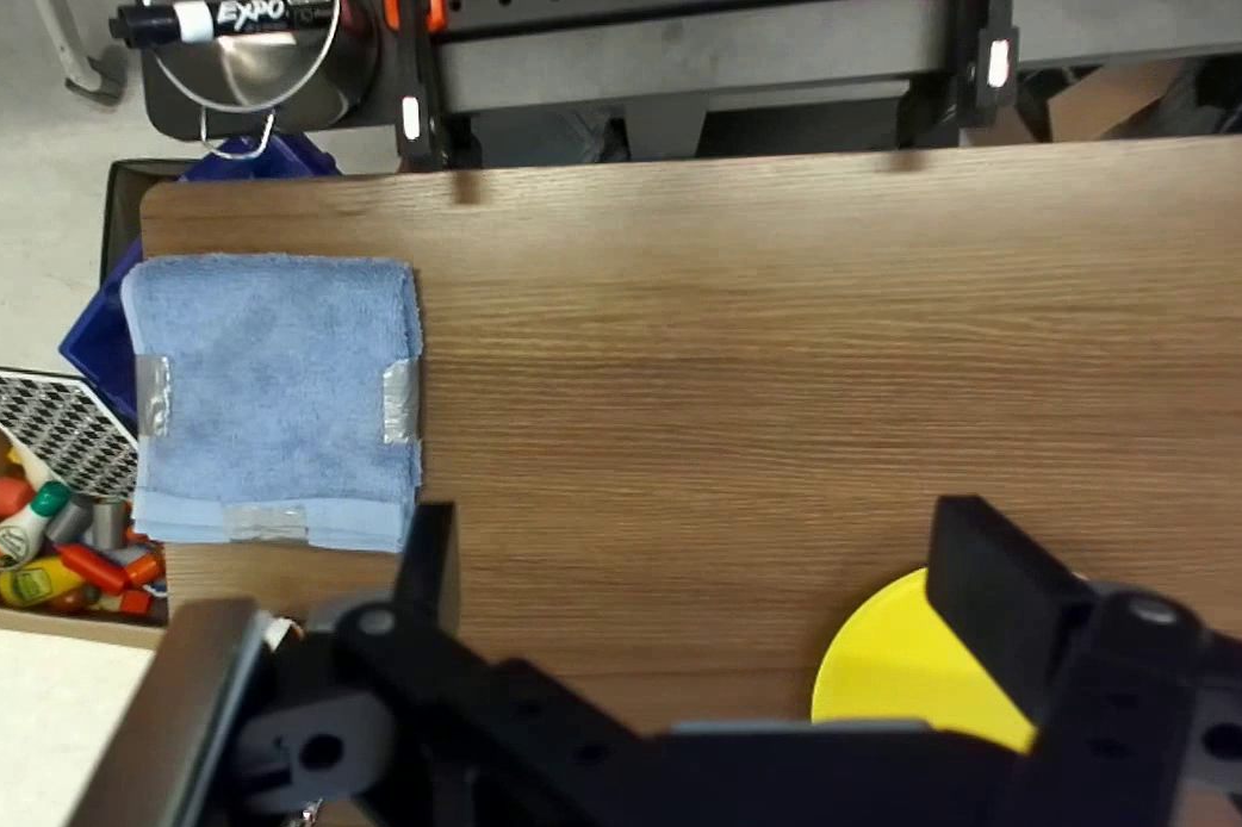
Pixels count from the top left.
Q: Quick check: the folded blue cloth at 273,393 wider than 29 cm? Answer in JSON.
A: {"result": false}
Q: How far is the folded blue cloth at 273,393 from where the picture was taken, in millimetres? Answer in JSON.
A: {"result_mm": 488}
